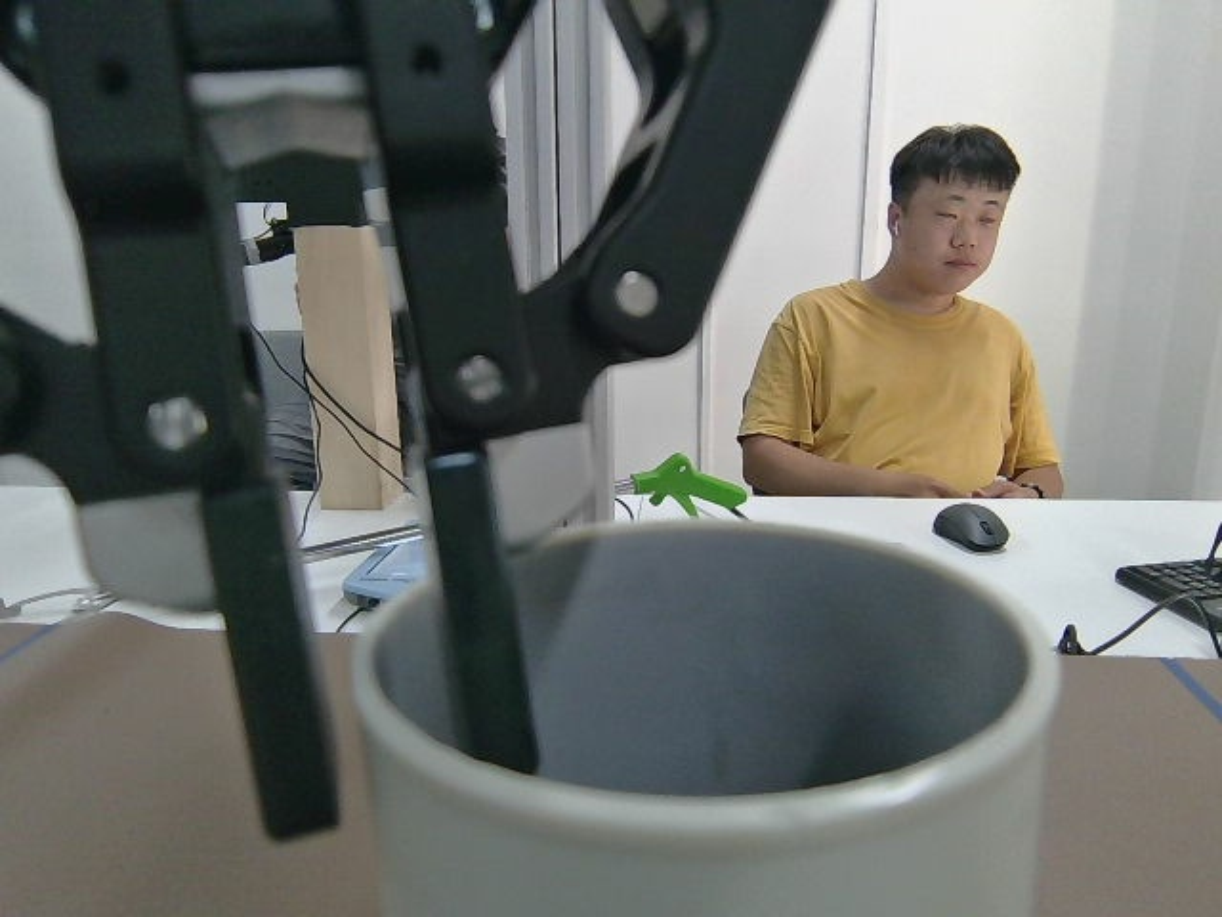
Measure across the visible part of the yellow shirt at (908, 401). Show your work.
Actual size ~ 29.2 cm
Edge pixels: (892, 468), (929, 316)
Size in pixels = sqrt((929 - 892)**2 + (468 - 316)**2) = 156 px
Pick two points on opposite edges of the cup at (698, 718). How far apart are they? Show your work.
Actual size ~ 7.8 cm
Edge pixels: (361, 718), (1049, 718)
Size in pixels = 1049 - 361 = 688 px
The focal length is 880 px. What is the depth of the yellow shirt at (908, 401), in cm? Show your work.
Depth = focal length * actual size / size in pixels = 880 * 29.2 / 156 = 164.7 cm
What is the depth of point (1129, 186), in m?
2.313
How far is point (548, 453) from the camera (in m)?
0.113
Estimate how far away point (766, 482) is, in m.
1.604
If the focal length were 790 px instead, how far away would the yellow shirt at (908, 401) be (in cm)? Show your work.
Depth = focal length * actual size / size in pixels = 790 * 29.2 / 156 = 147.9 cm
